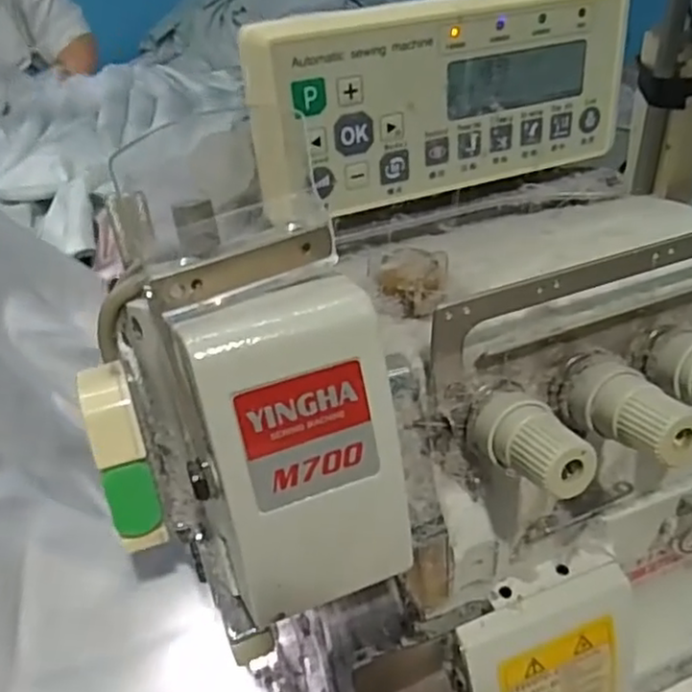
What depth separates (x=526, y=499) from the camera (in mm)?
239

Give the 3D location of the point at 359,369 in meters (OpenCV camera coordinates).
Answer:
(0.003, 0.006, 0.169)

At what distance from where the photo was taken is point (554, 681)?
0.259 metres

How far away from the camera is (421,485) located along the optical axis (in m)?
0.201

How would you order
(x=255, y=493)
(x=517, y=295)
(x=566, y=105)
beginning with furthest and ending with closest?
1. (x=566, y=105)
2. (x=517, y=295)
3. (x=255, y=493)

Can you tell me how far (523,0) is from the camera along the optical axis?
0.243 m

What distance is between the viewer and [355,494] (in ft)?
0.585

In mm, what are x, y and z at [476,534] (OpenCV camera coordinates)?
(42, 60, 220)

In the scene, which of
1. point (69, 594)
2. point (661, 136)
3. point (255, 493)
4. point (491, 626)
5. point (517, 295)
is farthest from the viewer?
point (661, 136)

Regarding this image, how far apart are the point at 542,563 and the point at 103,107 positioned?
905 millimetres

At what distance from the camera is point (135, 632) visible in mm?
228

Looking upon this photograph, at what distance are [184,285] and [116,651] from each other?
0.128m

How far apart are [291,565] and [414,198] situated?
0.484ft

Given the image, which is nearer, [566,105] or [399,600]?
[399,600]

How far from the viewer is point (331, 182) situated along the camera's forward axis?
249mm

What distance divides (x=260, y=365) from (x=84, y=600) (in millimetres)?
117

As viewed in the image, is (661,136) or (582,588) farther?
(661,136)

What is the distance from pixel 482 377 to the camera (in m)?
0.209

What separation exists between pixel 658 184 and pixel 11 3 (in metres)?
1.173

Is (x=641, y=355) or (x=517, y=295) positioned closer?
(x=517, y=295)

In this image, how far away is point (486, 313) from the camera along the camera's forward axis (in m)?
0.197

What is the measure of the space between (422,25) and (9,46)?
1.221 m

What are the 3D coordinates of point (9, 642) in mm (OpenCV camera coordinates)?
(-97, 86, 201)
